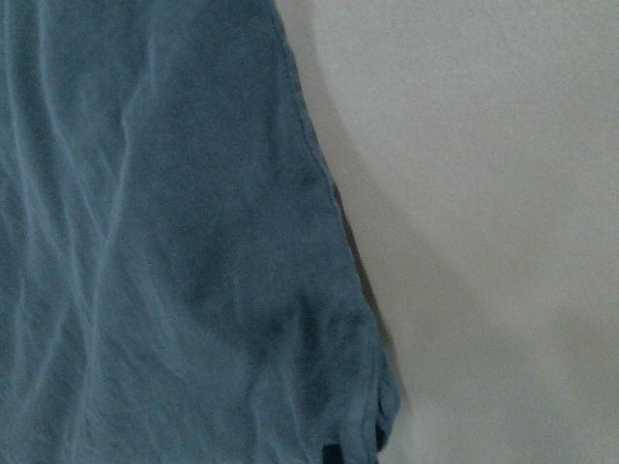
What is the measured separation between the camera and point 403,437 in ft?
0.566

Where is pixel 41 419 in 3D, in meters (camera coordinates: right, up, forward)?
(-0.168, -0.117, 0.277)

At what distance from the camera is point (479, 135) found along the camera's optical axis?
0.137 meters

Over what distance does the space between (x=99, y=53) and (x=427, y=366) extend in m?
0.179

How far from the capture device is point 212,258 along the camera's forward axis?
7.14 inches

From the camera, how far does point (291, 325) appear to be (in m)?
0.174

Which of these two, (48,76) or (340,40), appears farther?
(48,76)

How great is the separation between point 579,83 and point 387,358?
10.7 centimetres

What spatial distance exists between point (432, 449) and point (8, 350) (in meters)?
0.262

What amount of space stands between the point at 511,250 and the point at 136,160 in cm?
14.3

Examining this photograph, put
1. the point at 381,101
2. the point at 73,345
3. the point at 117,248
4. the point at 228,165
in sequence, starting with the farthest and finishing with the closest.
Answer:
the point at 73,345 > the point at 117,248 > the point at 228,165 > the point at 381,101

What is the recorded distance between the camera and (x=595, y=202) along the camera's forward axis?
0.128m

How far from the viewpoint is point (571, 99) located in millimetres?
125

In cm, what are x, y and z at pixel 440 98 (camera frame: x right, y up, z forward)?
(4.0, 4.1, 13.9)

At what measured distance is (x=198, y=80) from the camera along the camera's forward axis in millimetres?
164

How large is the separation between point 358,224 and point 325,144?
3.1 centimetres

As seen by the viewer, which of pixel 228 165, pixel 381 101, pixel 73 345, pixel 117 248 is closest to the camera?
pixel 381 101

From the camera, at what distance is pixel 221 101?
16.4 centimetres

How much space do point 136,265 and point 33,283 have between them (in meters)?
0.105

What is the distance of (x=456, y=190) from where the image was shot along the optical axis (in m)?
0.143

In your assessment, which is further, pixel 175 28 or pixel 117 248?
pixel 117 248

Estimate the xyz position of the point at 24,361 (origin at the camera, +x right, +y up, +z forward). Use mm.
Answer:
(-176, -80, 274)

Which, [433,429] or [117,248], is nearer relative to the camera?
[433,429]
